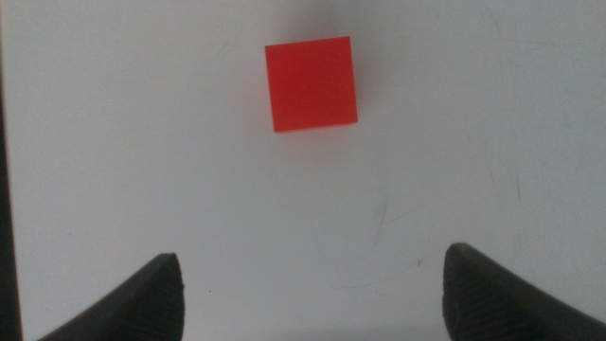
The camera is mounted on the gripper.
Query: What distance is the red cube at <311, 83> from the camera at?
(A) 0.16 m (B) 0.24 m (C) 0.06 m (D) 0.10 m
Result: B
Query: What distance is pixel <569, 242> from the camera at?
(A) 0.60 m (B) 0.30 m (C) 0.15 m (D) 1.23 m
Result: B
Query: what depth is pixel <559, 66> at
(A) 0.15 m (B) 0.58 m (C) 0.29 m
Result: C
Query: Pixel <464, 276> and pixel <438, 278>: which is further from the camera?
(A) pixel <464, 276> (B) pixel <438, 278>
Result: B
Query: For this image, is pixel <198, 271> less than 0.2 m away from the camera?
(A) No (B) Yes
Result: A
